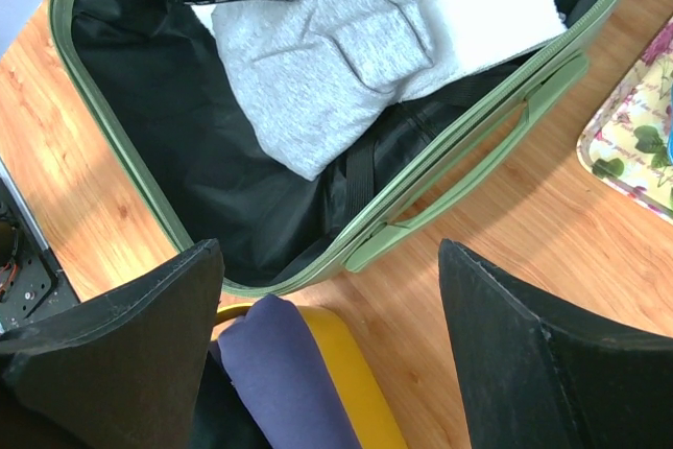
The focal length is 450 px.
Looking at the navy garment located at <271, 359>, you'd find the gripper off to the right in this shot.
The way the grey garment located at <320, 52> must go, vertically in the frame, to land at the navy garment located at <271, 359> is down.
